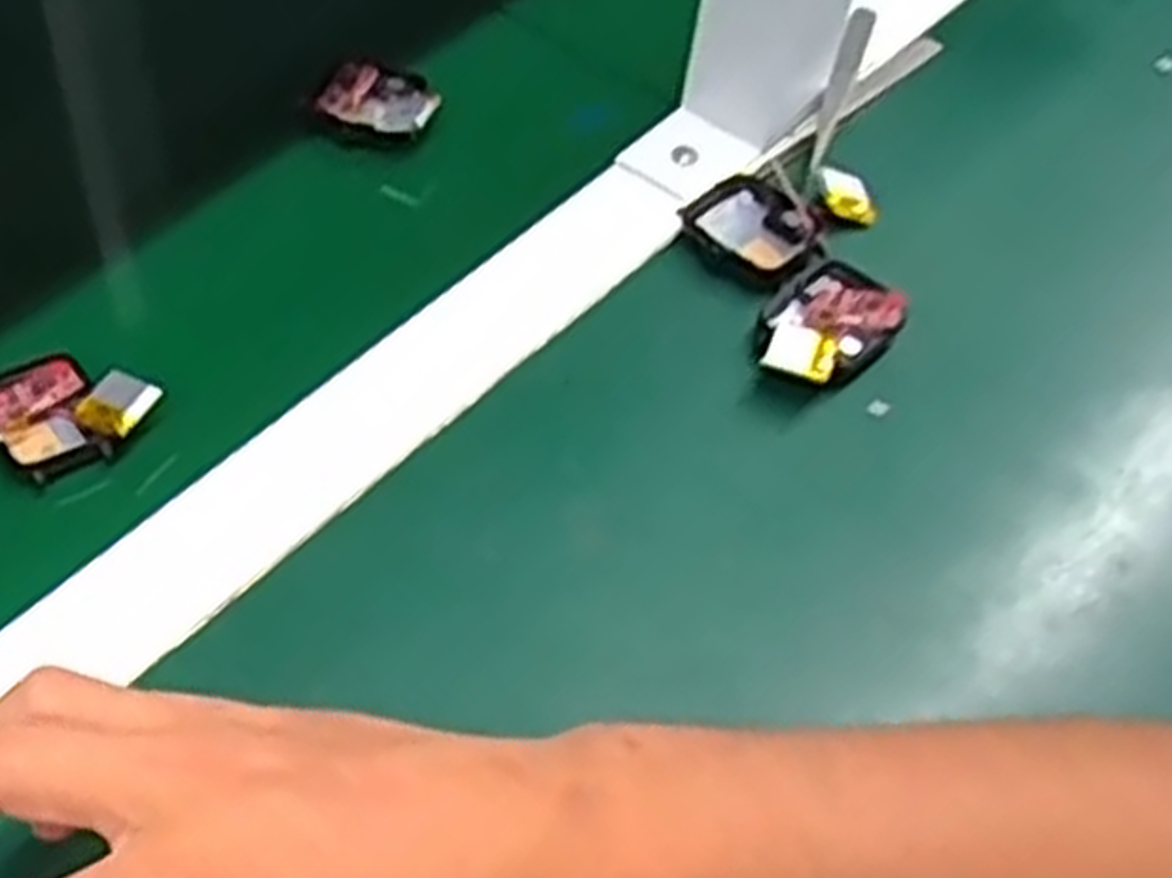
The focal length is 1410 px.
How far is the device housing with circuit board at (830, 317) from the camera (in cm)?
47.6
